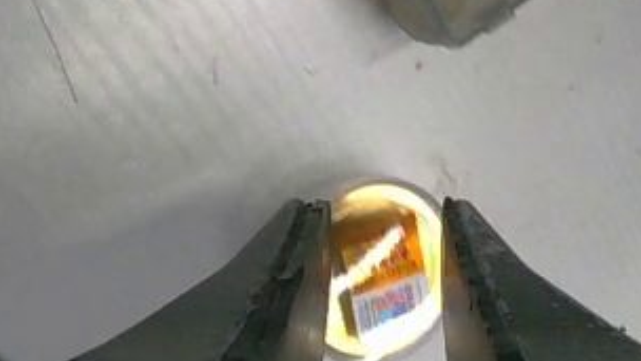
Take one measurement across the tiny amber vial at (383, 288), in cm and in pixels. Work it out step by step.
Physical span ≈ 3.6 cm
Edges: (383, 184), (383, 357)
Span in pixels = 357 - 184 = 173 px
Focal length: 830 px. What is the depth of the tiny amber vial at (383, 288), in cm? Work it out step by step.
Distance = focal length · physical span / span in pixels = 830 · 3.6 / 173 = 17.3 cm
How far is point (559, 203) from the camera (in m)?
0.209
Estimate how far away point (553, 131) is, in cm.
20.7
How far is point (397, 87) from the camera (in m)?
0.186
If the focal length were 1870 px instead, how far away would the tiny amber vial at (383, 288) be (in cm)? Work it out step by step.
Distance = focal length · physical span / span in pixels = 1870 · 3.6 / 173 = 38.9 cm
